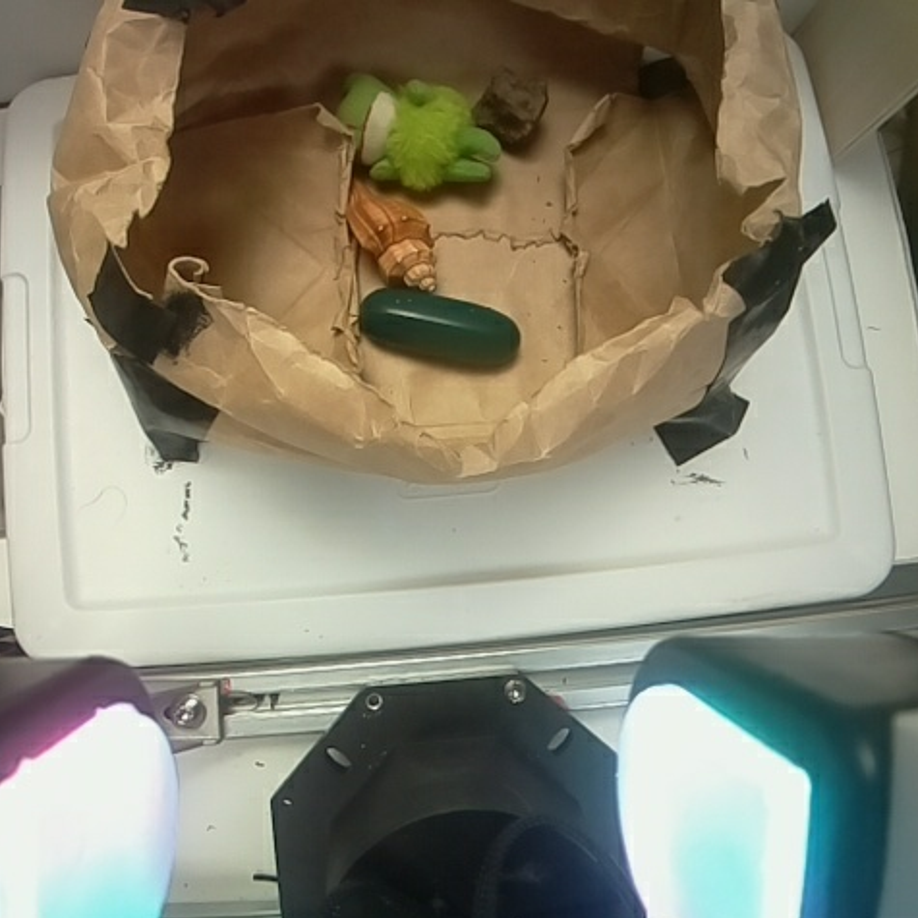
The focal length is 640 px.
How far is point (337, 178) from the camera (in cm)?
29.3
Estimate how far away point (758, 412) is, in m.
0.288
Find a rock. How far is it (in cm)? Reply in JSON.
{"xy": [513, 103], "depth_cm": 27.7}
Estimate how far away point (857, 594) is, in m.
0.280
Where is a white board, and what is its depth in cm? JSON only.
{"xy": [459, 553], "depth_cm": 28.5}
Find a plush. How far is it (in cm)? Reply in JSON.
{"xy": [422, 132], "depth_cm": 27.5}
